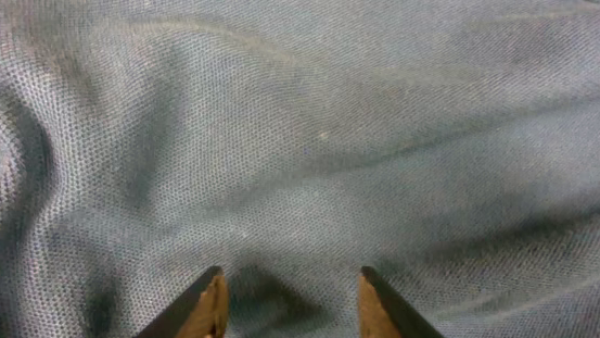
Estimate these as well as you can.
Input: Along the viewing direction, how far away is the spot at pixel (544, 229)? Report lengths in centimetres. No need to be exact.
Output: 13 cm
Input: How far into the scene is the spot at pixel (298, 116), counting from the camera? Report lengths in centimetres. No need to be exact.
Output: 12 cm
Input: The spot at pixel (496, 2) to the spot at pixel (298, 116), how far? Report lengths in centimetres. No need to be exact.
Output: 9 cm
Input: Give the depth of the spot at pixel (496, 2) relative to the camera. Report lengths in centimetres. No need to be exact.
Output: 14 cm
